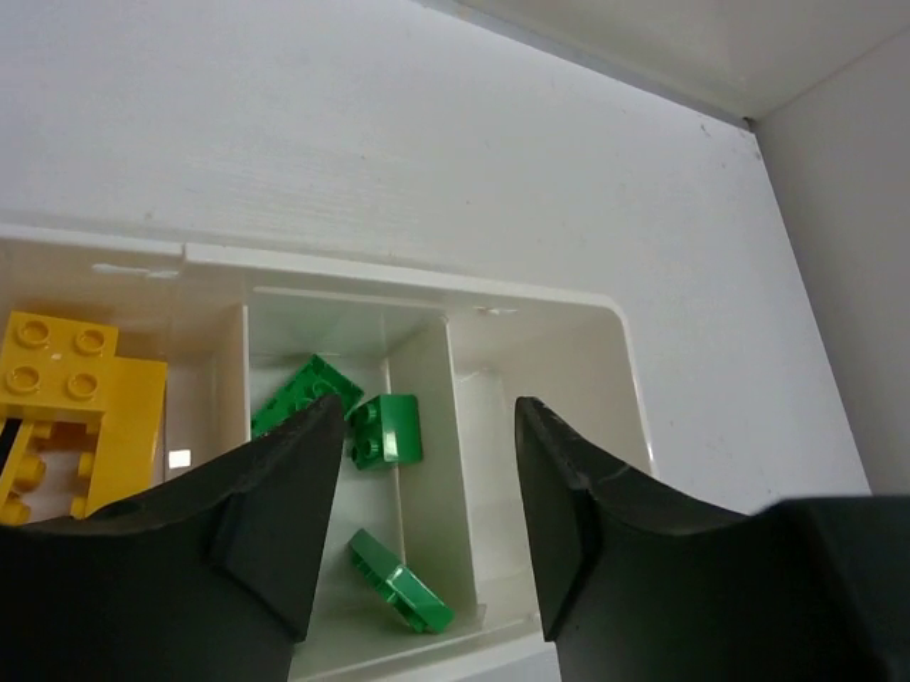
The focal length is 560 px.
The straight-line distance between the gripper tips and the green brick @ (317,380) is 12 centimetres.
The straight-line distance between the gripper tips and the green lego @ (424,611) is 10 centimetres.
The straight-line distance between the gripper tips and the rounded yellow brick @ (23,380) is 14 centimetres.
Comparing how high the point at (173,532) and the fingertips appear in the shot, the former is lower.
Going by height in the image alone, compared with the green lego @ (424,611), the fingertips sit higher.
